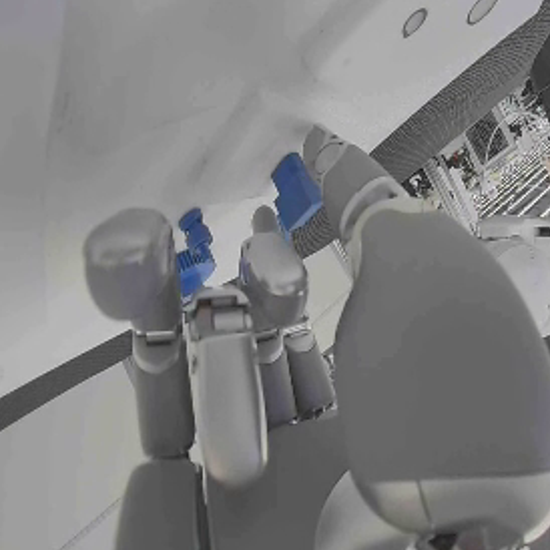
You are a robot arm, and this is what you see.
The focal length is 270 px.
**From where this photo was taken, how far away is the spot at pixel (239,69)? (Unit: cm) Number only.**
7.9

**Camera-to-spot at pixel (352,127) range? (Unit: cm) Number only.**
15.6

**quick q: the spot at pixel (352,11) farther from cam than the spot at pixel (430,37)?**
no

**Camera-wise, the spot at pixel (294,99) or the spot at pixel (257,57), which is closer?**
spot at pixel (257,57)

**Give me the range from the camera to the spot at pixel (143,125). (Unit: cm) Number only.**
7.7

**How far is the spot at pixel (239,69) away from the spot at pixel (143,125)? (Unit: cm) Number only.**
3.4

